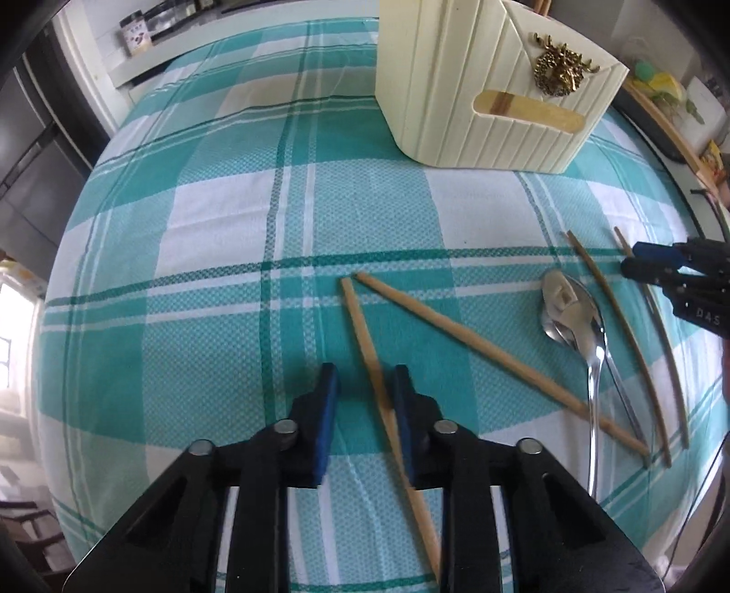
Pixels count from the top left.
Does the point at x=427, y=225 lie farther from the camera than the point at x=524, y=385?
Yes
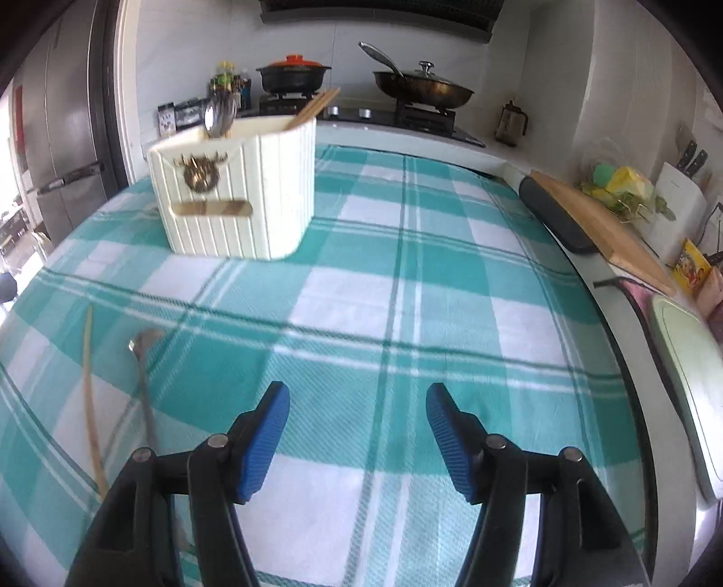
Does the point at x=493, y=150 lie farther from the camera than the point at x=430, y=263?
Yes
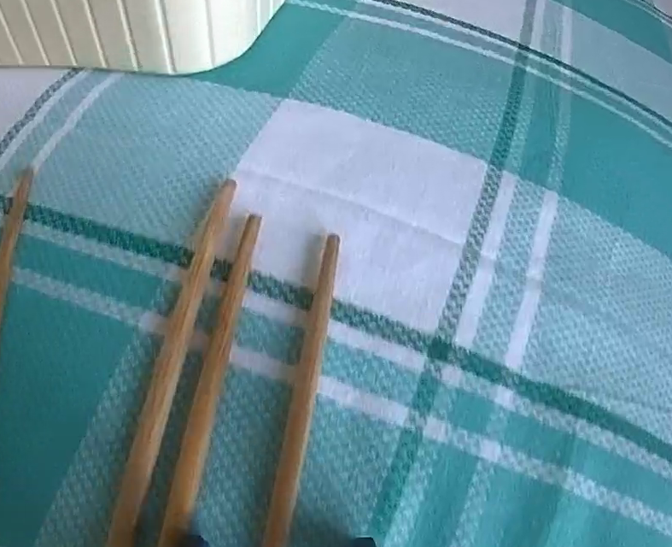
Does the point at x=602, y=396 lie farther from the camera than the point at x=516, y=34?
No
